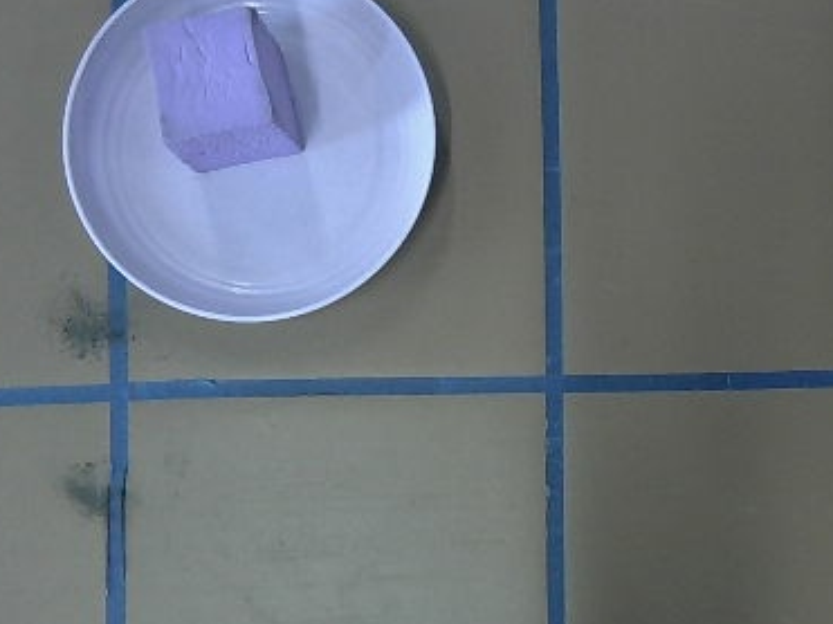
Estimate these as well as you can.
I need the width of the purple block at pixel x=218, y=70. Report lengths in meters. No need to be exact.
0.07 meters.
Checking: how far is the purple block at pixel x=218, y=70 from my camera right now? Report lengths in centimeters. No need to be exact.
52 centimeters.
